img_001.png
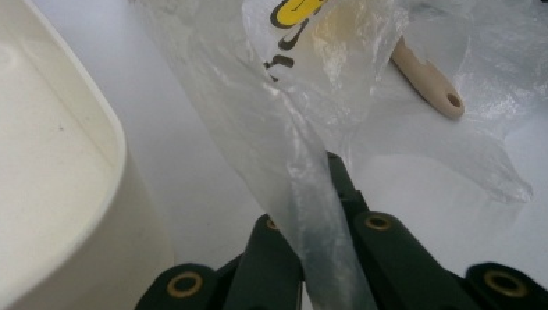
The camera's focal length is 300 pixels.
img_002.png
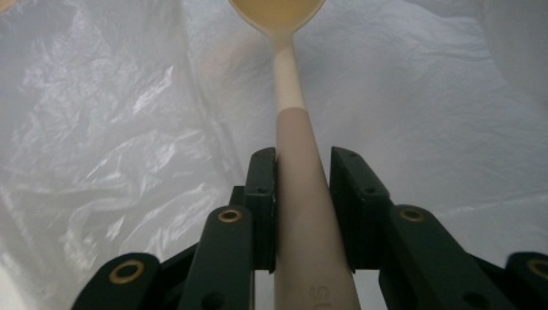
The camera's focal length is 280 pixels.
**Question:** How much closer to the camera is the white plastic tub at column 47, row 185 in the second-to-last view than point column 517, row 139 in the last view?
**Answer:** 50 millimetres

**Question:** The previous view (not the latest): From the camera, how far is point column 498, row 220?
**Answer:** 175 millimetres

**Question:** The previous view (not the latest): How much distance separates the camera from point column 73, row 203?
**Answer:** 172 millimetres

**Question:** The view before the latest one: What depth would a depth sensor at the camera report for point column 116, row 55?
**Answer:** 251 millimetres

